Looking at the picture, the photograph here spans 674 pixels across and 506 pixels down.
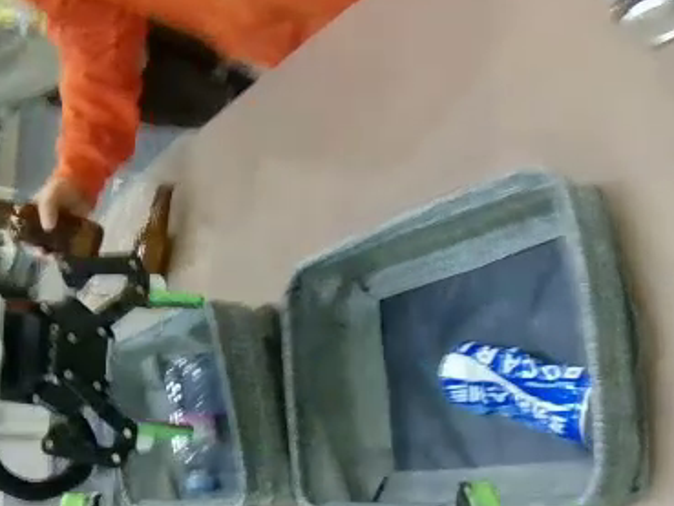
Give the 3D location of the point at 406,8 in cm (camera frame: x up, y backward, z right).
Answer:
(25.4, -65.1, 7.5)

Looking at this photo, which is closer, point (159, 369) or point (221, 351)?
point (221, 351)

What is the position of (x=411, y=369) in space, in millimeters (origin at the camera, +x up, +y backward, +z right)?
(-101, -569, 67)

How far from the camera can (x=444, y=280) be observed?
558mm

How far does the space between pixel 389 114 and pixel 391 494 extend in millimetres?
362

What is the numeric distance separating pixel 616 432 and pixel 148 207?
84.3 cm

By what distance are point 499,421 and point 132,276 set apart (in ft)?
0.977

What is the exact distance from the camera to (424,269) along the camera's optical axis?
57.4 centimetres

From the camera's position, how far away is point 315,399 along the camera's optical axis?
0.574 metres

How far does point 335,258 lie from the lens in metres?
0.570

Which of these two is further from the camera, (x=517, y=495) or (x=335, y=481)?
(x=335, y=481)

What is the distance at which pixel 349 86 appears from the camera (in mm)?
703

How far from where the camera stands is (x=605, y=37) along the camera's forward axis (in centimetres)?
47.4

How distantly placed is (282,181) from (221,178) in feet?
0.464

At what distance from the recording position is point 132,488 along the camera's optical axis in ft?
2.600

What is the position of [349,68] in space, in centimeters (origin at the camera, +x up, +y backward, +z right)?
(20.3, -70.8, 1.7)

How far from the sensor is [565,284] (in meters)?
0.466

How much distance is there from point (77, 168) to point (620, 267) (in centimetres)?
58.3

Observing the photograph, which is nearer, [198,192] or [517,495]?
[517,495]

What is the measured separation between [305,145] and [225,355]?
26.3cm

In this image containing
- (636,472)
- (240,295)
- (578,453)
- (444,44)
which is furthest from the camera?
(240,295)

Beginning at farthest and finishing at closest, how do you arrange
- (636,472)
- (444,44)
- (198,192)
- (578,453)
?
1. (198,192)
2. (444,44)
3. (578,453)
4. (636,472)

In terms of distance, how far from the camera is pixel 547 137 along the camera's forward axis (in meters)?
0.508
